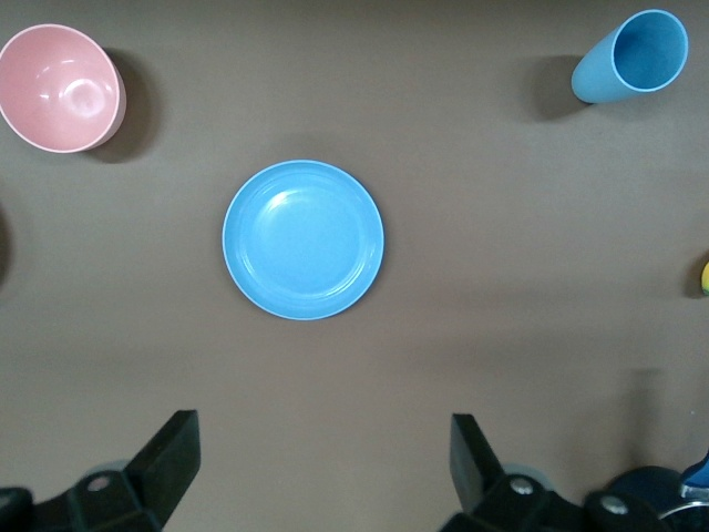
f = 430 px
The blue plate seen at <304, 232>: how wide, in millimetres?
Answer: 200
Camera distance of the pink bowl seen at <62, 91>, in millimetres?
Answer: 508
